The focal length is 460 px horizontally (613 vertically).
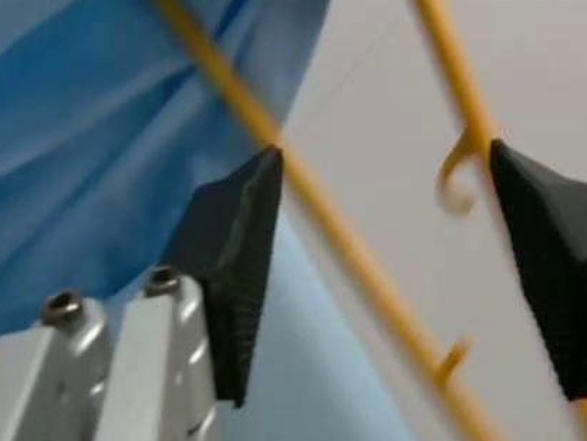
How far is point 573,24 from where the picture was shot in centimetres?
58.2

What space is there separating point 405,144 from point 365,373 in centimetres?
24.5

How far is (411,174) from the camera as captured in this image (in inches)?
25.78

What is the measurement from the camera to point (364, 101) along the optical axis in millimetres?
677

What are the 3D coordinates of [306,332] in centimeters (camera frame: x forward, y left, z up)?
(60.3, -1.8, -10.4)

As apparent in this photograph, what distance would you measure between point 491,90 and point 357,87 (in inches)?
7.53

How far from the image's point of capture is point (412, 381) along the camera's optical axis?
64.0cm

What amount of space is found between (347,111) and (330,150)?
0.163 feet

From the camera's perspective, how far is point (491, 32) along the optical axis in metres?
0.61

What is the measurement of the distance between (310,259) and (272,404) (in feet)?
0.55

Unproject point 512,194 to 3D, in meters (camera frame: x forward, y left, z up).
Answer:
(0.117, -0.058, 0.005)

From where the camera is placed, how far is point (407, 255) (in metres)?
0.65

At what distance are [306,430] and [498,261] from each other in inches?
12.04

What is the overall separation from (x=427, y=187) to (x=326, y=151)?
154mm

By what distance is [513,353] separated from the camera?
0.61 m

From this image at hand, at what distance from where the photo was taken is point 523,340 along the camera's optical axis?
60.4 cm

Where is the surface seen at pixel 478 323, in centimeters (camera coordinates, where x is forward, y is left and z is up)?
(62.3, -25.4, -10.5)

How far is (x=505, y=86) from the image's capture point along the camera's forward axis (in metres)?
0.61
